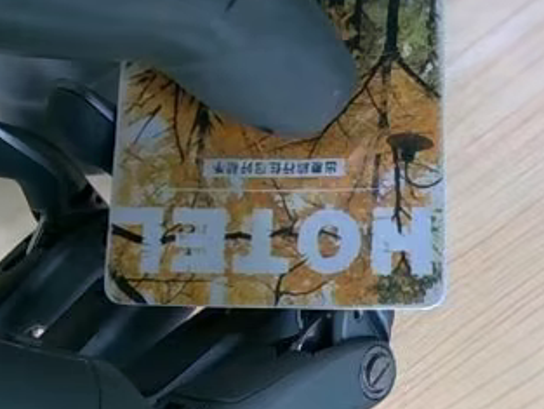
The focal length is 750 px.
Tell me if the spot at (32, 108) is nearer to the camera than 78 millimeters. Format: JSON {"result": false}
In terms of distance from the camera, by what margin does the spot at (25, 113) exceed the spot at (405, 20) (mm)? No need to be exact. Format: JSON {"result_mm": 40}
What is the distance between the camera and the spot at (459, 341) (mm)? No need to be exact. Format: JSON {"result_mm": 226}
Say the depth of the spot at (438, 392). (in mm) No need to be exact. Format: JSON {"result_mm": 231}
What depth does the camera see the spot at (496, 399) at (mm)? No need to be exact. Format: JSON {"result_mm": 237}
